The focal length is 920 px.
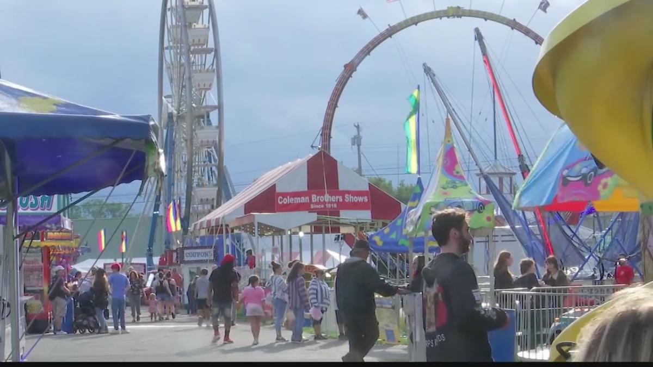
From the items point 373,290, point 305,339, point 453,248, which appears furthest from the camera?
point 305,339

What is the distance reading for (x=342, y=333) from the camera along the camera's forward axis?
16.7 metres

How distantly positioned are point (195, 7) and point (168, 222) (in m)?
9.81

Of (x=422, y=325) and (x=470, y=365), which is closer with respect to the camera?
(x=470, y=365)

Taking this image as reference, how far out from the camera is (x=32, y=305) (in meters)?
16.0

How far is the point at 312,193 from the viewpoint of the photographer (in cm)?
2112

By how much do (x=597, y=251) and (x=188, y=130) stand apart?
2237cm

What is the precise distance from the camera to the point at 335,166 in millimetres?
21797

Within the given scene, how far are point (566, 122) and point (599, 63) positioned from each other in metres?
0.35

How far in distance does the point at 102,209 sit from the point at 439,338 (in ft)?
9.39

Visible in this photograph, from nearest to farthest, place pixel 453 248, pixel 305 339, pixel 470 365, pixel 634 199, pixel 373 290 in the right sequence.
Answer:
pixel 470 365
pixel 453 248
pixel 373 290
pixel 634 199
pixel 305 339

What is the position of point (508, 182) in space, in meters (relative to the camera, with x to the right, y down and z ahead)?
(9.81, -0.03, 49.72)

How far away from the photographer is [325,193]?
21.1m

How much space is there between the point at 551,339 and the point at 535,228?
21.2 m

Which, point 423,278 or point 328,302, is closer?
point 423,278

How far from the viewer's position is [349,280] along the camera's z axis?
8.53 m

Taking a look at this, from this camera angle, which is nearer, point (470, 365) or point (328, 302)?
point (470, 365)

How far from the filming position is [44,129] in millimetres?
5938

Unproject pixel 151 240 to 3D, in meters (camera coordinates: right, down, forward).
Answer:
(-9.79, 3.17, 51.62)

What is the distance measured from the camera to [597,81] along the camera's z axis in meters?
2.78

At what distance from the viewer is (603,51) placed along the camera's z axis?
2.70 meters

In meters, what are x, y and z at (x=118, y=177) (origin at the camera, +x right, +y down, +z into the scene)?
(-1.73, -0.05, 7.69)

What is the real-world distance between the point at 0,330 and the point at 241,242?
101ft
